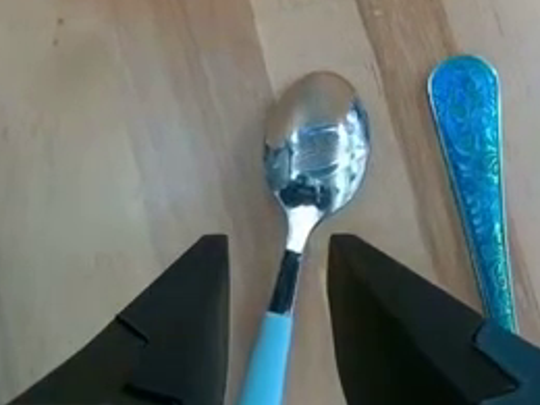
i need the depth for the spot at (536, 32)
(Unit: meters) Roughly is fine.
0.20 metres
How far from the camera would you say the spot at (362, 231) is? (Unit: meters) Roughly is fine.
0.20 metres
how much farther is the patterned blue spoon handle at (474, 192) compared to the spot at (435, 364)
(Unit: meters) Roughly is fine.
0.12 metres
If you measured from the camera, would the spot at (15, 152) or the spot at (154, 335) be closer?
The spot at (154, 335)
